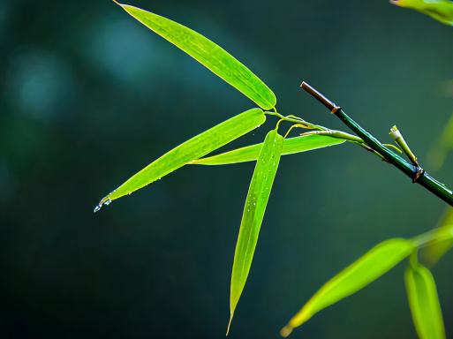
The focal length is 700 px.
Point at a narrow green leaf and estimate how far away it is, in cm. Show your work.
Location: (253, 214)
Opposite edges: (227, 333), (275, 130)
Apparent span = sqrt((275 - 227)^2 + (333 - 130)^2) = 209 px
Actual span: about 8.2 cm
Depth = focal length * actual span / apparent span = 700 * 8.2 / 209 = 27.5 cm
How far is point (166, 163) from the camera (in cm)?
27.1
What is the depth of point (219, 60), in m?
0.268
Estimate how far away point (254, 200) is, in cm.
27.5
